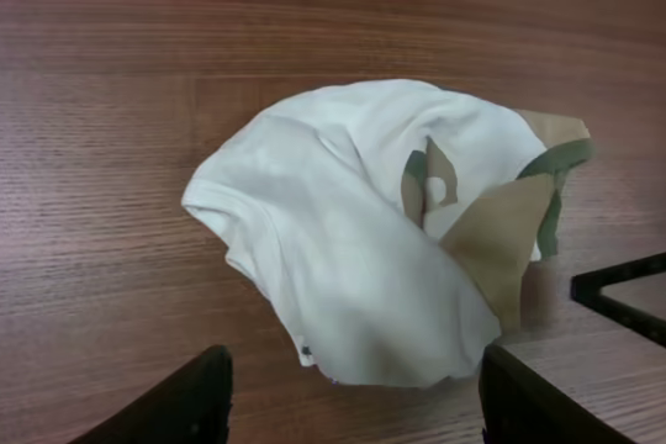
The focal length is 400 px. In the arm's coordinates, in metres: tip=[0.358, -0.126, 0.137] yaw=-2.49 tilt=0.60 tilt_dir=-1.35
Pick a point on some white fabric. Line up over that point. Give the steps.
White fabric: pixel (291, 193)
Going straight down, the gripper lands at: (296, 305)
Gap right in the image: about -0.004 m
Gap up in the image: about 0.057 m
Image right, in the arm's axes = (cos(yaw), sin(yaw)) = (cos(-2.49), sin(-2.49)) = (-0.795, -0.606)
Image up, in the arm's axes = (-sin(yaw), cos(yaw)) = (0.606, -0.795)
Move = gap right * image right + gap up * image up = -0.004 * (-0.795, -0.606) + 0.057 * (0.606, -0.795) = (0.038, -0.043) m
Target = tip + move = (0.358, -0.126) + (0.038, -0.043) = (0.396, -0.169) m
Distance to move = sqrt(0.038^2 + (-0.043)^2) = 0.057 m
Lined up before the move (within 0.02 m)? 0.057 >= 0.02, so no
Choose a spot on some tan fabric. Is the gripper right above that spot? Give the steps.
Tan fabric: pixel (489, 239)
Going straight down, the gripper lands at: (296, 305)
Gap right in the image: about 0.124 m
Gap up in the image: about 0.037 m
Image right, in the arm's axes = (cos(yaw), sin(yaw)) = (cos(-2.49), sin(-2.49)) = (-0.795, -0.606)
Image up, in the arm's axes = (-sin(yaw), cos(yaw)) = (0.606, -0.795)
Move = gap right * image right + gap up * image up = 0.124 * (-0.795, -0.606) + 0.037 * (0.606, -0.795) = (-0.076, -0.105) m
Target = tip + move = (0.358, -0.126) + (-0.076, -0.105) = (0.282, -0.231) m
Distance to move = sqrt((-0.076)^2 + (-0.105)^2) = 0.130 m
Lined up (within 0.02 m)? 0.130 >= 0.02, so no
